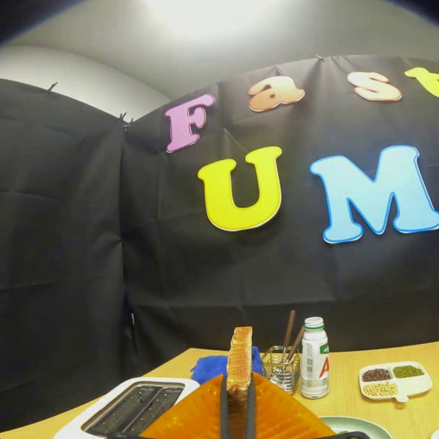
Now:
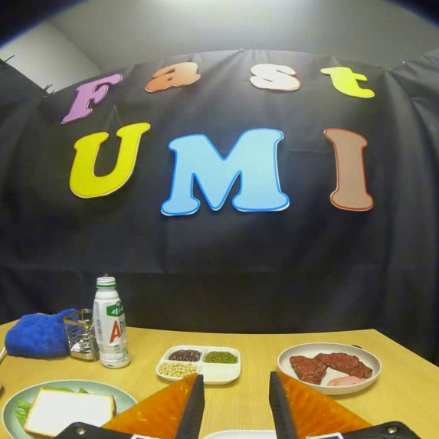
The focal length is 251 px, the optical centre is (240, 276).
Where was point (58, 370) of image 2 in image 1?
hidden
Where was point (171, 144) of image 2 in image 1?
[313, 168]
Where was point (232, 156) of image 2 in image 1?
[380, 177]
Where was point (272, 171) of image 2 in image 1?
[420, 189]
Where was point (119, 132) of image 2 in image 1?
[248, 158]
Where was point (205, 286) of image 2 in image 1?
[379, 307]
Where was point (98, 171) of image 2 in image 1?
[239, 202]
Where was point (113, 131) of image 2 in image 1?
[240, 157]
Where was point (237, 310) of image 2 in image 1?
[407, 326]
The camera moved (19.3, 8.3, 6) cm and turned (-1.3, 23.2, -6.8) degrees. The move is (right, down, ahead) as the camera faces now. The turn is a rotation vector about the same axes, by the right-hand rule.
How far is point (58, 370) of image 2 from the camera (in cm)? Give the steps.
In image 1: hidden, so can't triangulate
Depth by eye: about 36.1 cm
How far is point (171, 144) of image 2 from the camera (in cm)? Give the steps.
In image 1: (313, 168)
Lens distortion: too large to triangulate
Depth by eye: about 65.5 cm
